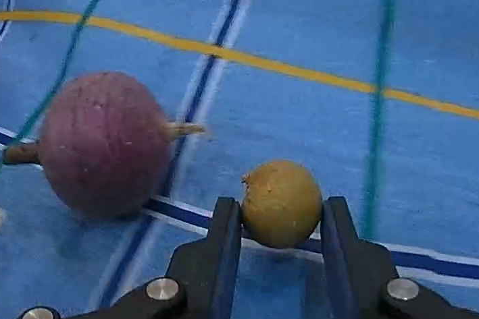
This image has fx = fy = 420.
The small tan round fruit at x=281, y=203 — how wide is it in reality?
It's about 22 mm across.

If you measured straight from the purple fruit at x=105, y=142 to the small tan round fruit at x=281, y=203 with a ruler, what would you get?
Straight line: 55 mm.

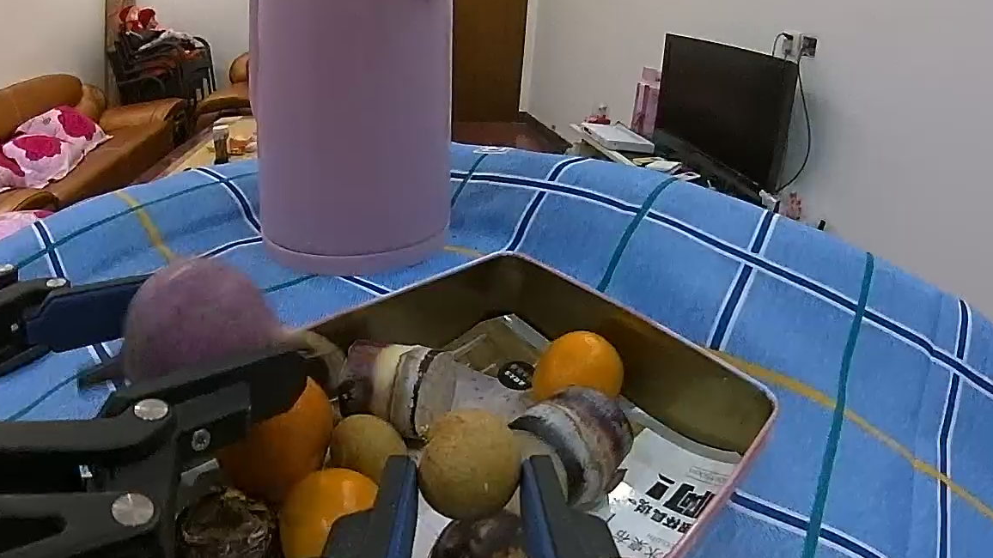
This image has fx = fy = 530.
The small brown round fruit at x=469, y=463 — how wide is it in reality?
It's about 22 mm across.

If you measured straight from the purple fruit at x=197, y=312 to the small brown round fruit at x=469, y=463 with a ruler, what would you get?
Straight line: 76 mm.

